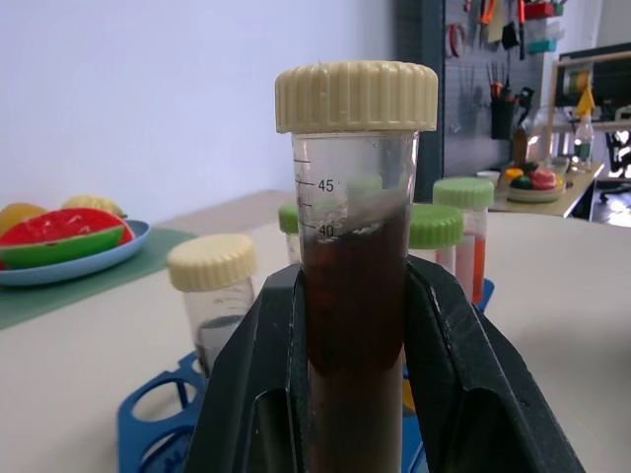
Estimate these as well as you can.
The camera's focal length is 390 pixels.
Query: Depth of the cream cap @ <215, 261> from the viewer in centimetres?
Result: 15.1
Query: For a two-finger grasp, how wide is the cream cap @ <215, 261> in centimetres?
Result: 3.4
